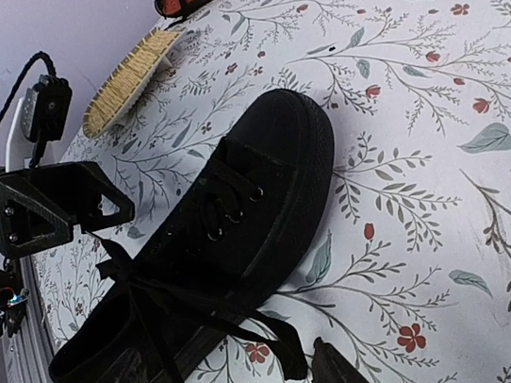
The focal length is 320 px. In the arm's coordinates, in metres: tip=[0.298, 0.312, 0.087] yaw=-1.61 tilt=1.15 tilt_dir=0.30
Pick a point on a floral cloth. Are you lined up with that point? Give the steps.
Floral cloth: at (408, 279)
Spot straight below the gripper: (323, 365)
Error right in the image ≈ 0.052 m
Error up in the image ≈ 0.034 m
Image right, in the arm's axes = (cos(yaw), sin(yaw)) = (cos(-1.61), sin(-1.61)) = (-0.039, -0.999)
Image up, in the arm's axes = (-sin(yaw), cos(yaw)) = (0.999, -0.039)
Move = error right × image right + error up × image up = 0.052 × (-0.039, -0.999) + 0.034 × (0.999, -0.039) = (0.032, -0.053) m
Goal = tip + move = (0.298, 0.312) + (0.032, -0.053) = (0.330, 0.259) m
Length of the move = √(0.032² + (-0.053)²) = 0.062 m
Lined up (within 0.02 m)? 0.062 ≥ 0.02, so no
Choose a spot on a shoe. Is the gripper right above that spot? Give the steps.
Shoe: at (239, 232)
Spot straight below the gripper: (323, 365)
Error right in the image ≈ -0.023 m
Error up in the image ≈ 0.072 m
Image right, in the arm's axes = (cos(yaw), sin(yaw)) = (cos(-1.61), sin(-1.61)) = (-0.039, -0.999)
Image up, in the arm's axes = (-sin(yaw), cos(yaw)) = (0.999, -0.039)
Move = error right × image right + error up × image up = -0.023 × (-0.039, -0.999) + 0.072 × (0.999, -0.039) = (0.073, 0.020) m
Goal = tip + move = (0.298, 0.312) + (0.073, 0.020) = (0.371, 0.332) m
Length of the move = √(0.073² + 0.020²) = 0.076 m
Lined up (within 0.02 m)? 0.076 ≥ 0.02, so no
